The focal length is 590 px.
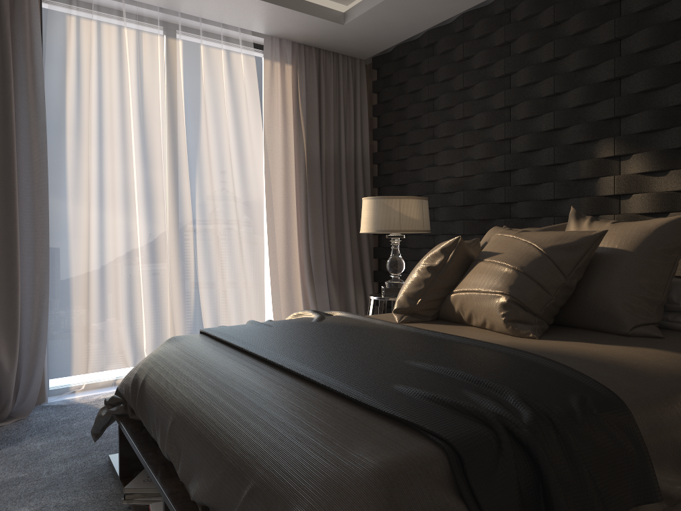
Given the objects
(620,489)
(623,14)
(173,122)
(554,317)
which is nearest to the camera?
(620,489)

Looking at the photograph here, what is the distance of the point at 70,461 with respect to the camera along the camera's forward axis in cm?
278

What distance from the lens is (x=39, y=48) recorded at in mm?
3618

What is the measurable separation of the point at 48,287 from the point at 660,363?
10.7 feet

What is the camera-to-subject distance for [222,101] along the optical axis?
431cm

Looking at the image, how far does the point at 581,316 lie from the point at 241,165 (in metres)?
2.93

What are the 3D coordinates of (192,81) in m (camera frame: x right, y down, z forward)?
(-1.01, -1.20, 4.21)

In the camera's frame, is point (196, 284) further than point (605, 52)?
Yes

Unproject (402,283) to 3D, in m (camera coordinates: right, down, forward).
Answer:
(0.40, 0.18, 3.81)

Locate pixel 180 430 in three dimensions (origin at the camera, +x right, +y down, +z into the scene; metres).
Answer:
(-0.46, 0.51, 1.78)

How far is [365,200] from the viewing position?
149 inches

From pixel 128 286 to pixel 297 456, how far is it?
2986mm

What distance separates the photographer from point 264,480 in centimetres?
128

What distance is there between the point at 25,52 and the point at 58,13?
0.33 m

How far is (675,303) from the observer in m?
2.17

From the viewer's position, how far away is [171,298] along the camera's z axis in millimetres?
4121

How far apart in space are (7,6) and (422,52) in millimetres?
2599

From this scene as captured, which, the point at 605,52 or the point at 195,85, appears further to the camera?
the point at 195,85

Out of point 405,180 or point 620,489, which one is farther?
point 405,180

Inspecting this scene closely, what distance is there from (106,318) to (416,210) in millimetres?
2065

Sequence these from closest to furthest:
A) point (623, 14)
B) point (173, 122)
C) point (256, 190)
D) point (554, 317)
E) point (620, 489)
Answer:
1. point (620, 489)
2. point (554, 317)
3. point (623, 14)
4. point (173, 122)
5. point (256, 190)

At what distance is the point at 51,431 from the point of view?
321cm

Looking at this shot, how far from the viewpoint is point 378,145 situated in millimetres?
4985
